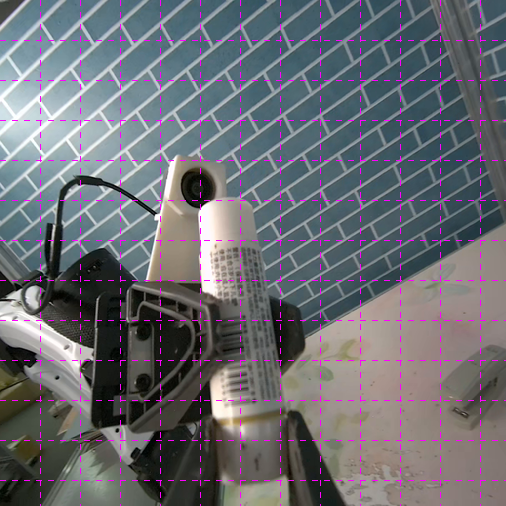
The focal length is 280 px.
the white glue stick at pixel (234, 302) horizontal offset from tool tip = Left: 0.4 cm.
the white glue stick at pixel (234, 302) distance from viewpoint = 9.8 cm.
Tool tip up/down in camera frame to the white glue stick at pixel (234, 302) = Up.
